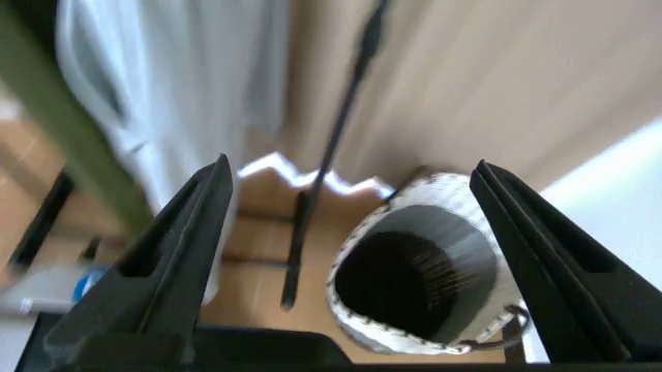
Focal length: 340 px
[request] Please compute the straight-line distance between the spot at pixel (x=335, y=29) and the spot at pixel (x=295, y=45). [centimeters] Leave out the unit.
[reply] 10.0
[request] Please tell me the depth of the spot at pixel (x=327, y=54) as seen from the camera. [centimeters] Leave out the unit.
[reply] 75.8
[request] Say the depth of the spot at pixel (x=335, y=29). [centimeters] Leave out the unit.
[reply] 69.6
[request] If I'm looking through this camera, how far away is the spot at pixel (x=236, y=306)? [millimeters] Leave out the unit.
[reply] 964
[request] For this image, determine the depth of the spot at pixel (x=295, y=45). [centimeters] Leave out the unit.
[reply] 74.2
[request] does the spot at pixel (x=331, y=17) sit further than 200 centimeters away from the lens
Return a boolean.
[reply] False
